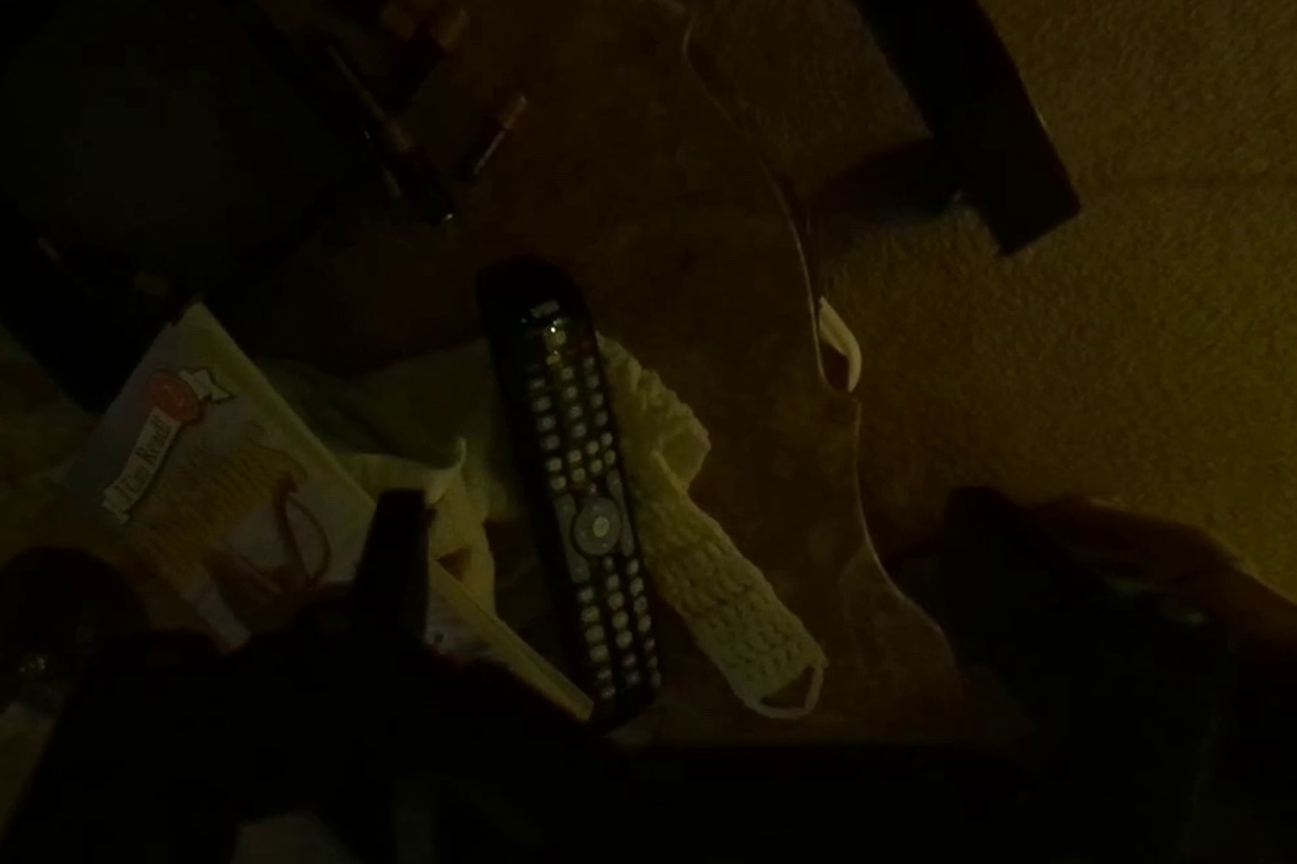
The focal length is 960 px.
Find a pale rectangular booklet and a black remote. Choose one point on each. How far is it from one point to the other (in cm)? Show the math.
Pale rectangular booklet: pixel (231, 500), depth ~ 41.1 cm
Black remote: pixel (546, 356), depth ~ 38.9 cm
Difference in the image plane ~ 14.7 cm
Depth difference = 41.1 - 38.9 = 2.2 cm
Distance = sqrt(difference in the image plane**2 + depth difference**2) = sqrt(14.7**2 + 2.2**2) = 14.9 cm
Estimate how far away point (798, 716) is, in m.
0.454
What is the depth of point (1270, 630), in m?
0.648
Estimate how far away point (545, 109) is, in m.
0.420
